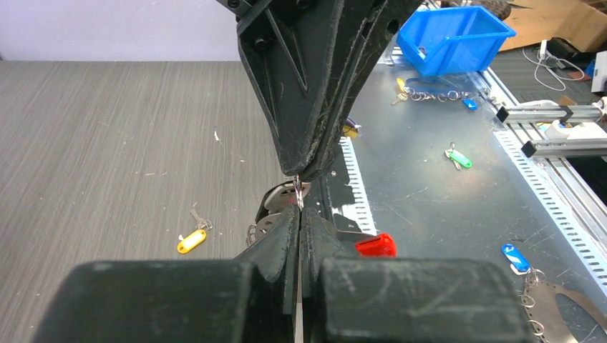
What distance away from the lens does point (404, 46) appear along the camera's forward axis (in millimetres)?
844

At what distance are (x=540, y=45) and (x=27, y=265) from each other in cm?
357.8

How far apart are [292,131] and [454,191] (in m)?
0.538

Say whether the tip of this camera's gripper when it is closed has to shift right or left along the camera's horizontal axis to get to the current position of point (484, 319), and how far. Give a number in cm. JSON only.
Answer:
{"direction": "right", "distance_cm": 2.1}

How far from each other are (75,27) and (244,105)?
0.459 meters

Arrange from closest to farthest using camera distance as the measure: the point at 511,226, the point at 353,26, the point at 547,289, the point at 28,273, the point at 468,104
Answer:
1. the point at 353,26
2. the point at 28,273
3. the point at 547,289
4. the point at 511,226
5. the point at 468,104

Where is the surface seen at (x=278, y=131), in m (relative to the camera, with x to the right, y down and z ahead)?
(-0.012, -0.020, 0.145)

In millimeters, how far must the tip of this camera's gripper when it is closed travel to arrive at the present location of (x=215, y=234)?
387

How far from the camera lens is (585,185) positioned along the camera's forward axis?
0.620 metres

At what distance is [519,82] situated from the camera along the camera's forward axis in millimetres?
2338

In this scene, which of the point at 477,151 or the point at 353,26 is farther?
the point at 477,151

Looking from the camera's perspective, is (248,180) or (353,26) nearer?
(353,26)

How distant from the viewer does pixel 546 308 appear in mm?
456

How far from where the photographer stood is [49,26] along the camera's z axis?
0.729m

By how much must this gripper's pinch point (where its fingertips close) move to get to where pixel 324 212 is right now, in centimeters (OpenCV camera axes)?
(4.0, 5.1, 39.1)

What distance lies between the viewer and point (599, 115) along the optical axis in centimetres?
74.2

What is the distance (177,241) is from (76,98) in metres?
0.456

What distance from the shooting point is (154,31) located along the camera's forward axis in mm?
763

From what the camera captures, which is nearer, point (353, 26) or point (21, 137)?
point (353, 26)

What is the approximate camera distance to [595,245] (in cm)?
53.3

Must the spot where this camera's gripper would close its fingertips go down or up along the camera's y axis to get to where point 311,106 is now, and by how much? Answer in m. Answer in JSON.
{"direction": "up", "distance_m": 0.047}

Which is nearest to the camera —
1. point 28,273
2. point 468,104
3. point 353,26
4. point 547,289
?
point 353,26

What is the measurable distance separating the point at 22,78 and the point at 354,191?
808 millimetres

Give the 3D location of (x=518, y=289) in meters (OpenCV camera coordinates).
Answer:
(0.332, 0.180, 0.472)

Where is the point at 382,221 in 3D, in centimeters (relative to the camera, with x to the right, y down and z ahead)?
(13.8, 8.3, 53.6)

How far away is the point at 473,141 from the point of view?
67.9 cm

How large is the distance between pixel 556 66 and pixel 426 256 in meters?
2.959
